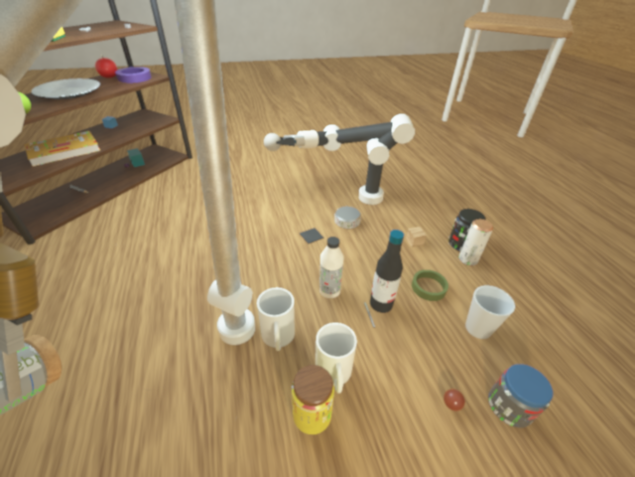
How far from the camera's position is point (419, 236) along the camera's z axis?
3.352 feet

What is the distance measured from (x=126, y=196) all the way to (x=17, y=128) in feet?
3.419

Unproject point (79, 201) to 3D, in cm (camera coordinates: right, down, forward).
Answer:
(-81.3, -12.7, 116.4)

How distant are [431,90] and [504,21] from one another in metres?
0.689

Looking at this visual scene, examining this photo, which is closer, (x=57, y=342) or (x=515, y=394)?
(x=515, y=394)

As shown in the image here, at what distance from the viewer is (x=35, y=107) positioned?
972 millimetres

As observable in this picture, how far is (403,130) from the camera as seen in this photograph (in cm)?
103.9

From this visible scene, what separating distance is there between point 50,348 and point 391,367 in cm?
60.4

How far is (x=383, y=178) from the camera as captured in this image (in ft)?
4.454

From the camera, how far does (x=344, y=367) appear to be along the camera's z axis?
2.175ft

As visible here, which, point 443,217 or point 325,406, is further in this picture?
point 443,217

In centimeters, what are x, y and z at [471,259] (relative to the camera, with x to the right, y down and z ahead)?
(43.9, 6.1, 96.8)

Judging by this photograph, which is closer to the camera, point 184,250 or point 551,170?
point 184,250

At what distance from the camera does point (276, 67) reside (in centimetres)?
259.9

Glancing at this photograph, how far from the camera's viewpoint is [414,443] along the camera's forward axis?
0.625 m

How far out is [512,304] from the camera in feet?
2.460

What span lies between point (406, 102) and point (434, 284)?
148.2 centimetres
